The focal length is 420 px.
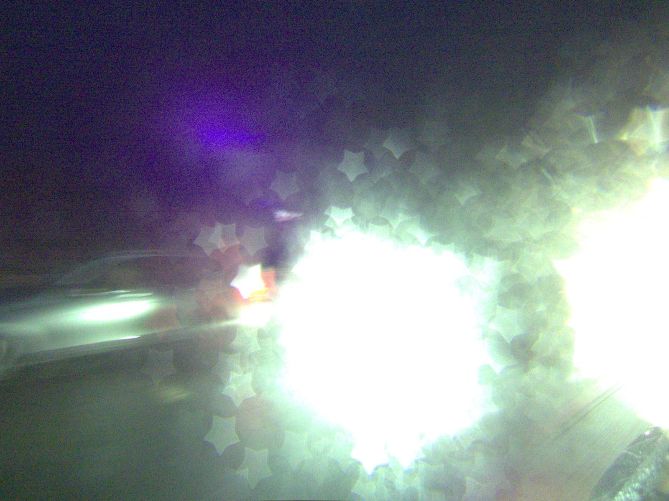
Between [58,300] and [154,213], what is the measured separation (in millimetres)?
26934

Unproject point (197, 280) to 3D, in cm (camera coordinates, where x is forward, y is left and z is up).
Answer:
(584, 196, -41)

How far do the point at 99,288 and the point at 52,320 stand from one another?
630mm

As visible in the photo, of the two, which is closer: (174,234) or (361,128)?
(361,128)

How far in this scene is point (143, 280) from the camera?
526 centimetres

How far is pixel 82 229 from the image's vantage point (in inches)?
1670

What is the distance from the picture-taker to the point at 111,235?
2928 centimetres

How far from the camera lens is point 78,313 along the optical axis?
470 centimetres

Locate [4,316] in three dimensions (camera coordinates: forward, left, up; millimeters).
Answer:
(4454, 3741, -721)

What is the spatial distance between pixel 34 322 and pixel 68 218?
47344 mm

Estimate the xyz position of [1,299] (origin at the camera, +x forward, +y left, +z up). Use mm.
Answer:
(4438, 3773, -539)

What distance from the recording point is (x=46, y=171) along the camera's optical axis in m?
39.2

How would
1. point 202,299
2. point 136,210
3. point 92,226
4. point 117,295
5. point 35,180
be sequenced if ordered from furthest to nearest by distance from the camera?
point 92,226
point 35,180
point 136,210
point 202,299
point 117,295

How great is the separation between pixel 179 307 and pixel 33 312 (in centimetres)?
169

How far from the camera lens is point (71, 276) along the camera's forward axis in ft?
15.8

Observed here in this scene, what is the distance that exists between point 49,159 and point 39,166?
87.8 inches

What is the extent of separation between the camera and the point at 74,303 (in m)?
4.71

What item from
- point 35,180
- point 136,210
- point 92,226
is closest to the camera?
point 136,210

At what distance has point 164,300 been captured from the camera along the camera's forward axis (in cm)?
545

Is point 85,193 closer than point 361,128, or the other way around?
point 361,128

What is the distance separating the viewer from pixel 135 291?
5104mm

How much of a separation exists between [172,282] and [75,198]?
151 feet

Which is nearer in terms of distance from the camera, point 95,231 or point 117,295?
point 117,295
